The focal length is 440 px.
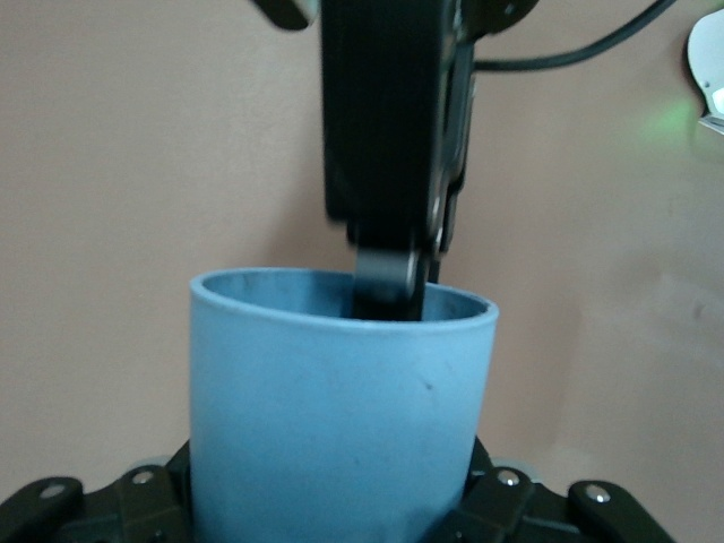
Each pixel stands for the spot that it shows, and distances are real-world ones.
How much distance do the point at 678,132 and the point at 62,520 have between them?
77.9 cm

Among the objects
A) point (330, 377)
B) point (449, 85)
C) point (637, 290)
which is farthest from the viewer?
point (637, 290)

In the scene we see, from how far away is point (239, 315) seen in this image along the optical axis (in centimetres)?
8.8

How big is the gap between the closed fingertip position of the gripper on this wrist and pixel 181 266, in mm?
329

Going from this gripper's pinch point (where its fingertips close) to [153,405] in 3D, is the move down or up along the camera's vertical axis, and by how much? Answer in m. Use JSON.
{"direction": "down", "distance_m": 0.061}

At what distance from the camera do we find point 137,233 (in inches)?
16.81

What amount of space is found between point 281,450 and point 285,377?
1.7 centimetres

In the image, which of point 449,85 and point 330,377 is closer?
point 330,377

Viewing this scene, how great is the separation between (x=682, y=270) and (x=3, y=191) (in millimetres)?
800

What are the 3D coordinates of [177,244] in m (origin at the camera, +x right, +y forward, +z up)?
(-0.188, 0.436, 0.031)

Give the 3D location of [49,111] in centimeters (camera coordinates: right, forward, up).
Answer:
(-30.3, 41.6, 15.8)

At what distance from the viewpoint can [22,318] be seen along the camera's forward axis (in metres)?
0.396

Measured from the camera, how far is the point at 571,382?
53.8 centimetres

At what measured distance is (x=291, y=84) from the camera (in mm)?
481

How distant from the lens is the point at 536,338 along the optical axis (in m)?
0.531

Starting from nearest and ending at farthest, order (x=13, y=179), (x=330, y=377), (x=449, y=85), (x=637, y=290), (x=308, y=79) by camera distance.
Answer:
(x=330, y=377) → (x=449, y=85) → (x=13, y=179) → (x=308, y=79) → (x=637, y=290)

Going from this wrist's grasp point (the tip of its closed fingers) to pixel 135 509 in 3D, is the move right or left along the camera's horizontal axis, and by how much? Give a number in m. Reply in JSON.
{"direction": "left", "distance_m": 0.040}

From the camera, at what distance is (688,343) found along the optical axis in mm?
591

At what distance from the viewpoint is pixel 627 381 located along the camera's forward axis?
0.559 metres

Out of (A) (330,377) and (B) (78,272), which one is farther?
(B) (78,272)

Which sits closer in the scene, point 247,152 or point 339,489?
point 339,489

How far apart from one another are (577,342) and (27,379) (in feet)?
1.935

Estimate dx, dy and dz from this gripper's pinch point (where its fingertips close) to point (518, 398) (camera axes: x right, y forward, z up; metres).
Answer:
(0.191, 0.352, -0.083)

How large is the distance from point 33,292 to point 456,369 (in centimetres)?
44.6

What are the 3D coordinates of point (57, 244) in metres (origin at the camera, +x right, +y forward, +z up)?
(-0.290, 0.408, 0.030)

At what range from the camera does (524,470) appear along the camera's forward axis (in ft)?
1.653

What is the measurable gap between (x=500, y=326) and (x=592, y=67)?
0.382 meters
